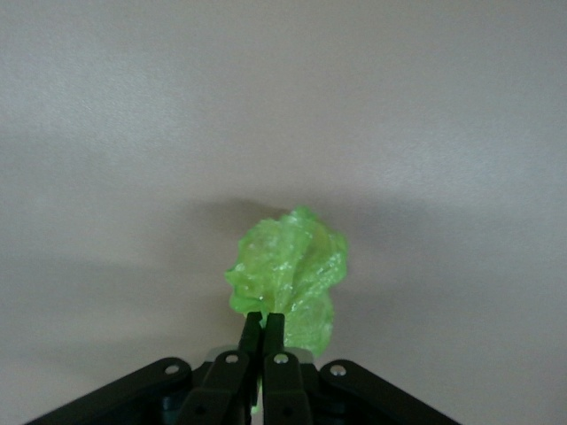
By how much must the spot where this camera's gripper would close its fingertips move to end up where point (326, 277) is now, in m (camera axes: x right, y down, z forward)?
(0.031, -0.031, 0.011)

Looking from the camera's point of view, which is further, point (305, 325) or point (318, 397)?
point (305, 325)

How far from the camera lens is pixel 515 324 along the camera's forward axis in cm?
26.6

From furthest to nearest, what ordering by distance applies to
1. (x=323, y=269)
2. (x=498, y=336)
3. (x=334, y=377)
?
(x=498, y=336)
(x=323, y=269)
(x=334, y=377)

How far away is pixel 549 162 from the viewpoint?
0.814ft

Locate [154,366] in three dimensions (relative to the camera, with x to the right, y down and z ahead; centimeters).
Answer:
(-4.4, 5.0, 11.3)

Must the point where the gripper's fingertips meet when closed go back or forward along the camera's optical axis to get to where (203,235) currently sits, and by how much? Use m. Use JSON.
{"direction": "forward", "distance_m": 0.059}

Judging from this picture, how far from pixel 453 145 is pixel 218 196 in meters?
0.164

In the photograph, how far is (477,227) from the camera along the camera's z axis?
0.249 metres

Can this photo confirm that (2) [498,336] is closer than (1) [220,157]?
No

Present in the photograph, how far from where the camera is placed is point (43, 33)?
194mm

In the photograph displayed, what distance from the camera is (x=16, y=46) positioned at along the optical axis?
0.634ft

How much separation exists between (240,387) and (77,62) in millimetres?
202

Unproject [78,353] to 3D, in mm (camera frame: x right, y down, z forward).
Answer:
(-137, 91, 224)

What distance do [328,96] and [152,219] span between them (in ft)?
0.448

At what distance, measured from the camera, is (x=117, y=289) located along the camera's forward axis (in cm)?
22.1

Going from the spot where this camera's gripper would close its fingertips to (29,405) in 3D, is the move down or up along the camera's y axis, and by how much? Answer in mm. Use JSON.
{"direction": "down", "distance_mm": 63}

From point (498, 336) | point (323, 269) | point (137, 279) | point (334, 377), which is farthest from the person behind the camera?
point (498, 336)

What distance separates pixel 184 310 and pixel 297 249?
4.14 inches

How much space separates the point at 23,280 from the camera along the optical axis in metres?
0.213

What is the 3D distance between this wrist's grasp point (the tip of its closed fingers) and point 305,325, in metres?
0.024

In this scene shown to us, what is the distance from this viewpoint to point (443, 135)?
234 mm

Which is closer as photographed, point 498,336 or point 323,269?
point 323,269

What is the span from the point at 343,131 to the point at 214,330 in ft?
0.522

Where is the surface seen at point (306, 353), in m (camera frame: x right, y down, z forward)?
(0.009, 0.061, 0.152)

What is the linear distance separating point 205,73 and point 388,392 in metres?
0.193

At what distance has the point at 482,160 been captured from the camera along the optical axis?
241 mm
